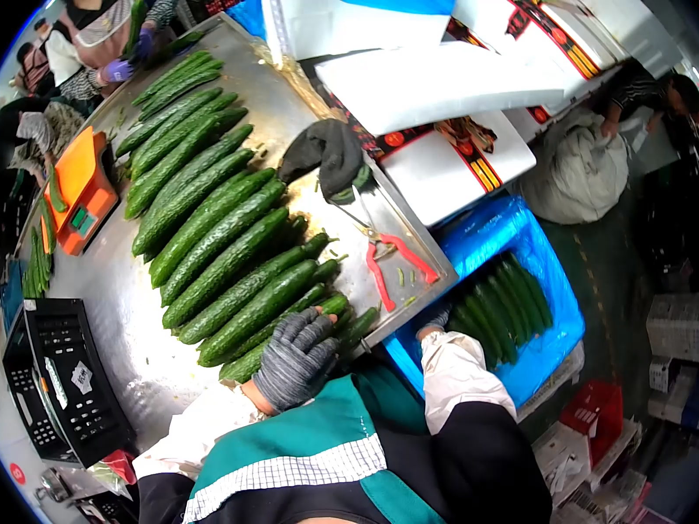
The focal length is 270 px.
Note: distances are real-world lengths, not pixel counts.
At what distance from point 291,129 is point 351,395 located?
0.482 metres

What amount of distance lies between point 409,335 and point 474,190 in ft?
1.144

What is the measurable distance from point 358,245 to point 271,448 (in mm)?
345

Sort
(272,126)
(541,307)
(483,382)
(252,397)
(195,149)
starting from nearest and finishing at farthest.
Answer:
1. (252,397)
2. (483,382)
3. (195,149)
4. (272,126)
5. (541,307)

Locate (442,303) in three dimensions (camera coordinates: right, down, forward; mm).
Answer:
(212, 96, 586)

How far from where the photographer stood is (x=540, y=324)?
1.961 feet

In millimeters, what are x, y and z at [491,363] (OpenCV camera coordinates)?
(385, 277, 620)

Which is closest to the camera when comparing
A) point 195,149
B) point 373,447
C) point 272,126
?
point 373,447

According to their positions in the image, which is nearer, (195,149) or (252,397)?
(252,397)

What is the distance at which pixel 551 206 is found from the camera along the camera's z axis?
1.087 meters

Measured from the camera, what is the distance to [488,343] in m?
0.619

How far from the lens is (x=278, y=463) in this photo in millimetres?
178

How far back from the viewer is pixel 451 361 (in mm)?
427

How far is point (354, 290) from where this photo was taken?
0.465 m

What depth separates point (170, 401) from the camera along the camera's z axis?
0.437 metres

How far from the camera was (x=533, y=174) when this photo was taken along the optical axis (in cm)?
113.0

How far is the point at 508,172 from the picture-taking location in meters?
0.524

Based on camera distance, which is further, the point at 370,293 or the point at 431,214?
the point at 431,214

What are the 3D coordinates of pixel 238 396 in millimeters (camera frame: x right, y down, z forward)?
(-142, 169, 289)

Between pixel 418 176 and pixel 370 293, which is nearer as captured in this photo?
pixel 370 293

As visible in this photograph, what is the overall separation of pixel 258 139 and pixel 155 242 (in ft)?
0.945

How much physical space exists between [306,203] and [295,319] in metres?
0.232

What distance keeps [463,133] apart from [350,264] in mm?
391
